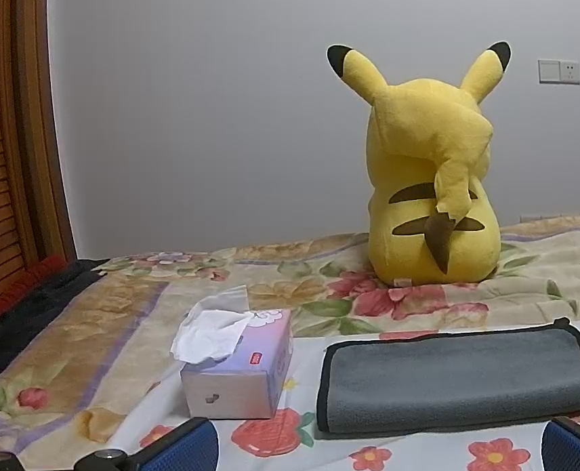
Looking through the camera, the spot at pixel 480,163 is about 34 inches away.
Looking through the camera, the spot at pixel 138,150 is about 74 inches away.
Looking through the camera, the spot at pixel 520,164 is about 69 inches away.
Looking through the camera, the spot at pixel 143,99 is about 73 inches away.
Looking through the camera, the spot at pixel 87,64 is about 72 inches away.
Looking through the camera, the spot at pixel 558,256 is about 35 inches away.
